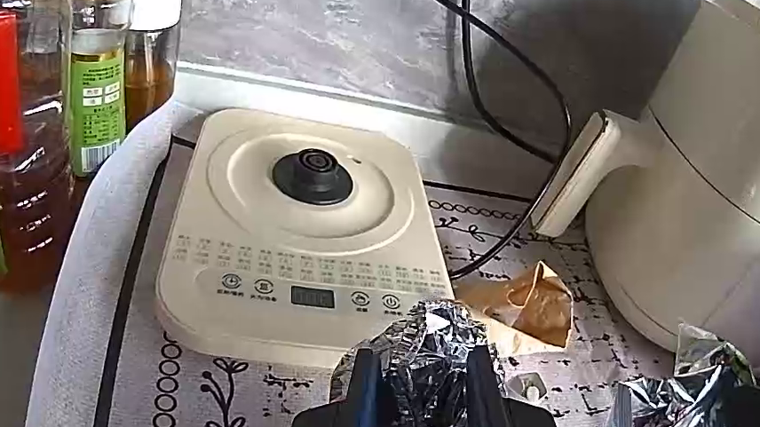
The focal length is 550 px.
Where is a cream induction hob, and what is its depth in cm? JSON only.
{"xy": [303, 241], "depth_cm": 32.5}
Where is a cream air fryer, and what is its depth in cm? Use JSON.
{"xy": [732, 205], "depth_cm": 31.8}
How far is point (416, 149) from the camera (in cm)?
47.0
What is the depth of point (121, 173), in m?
0.306
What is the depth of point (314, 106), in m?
0.431
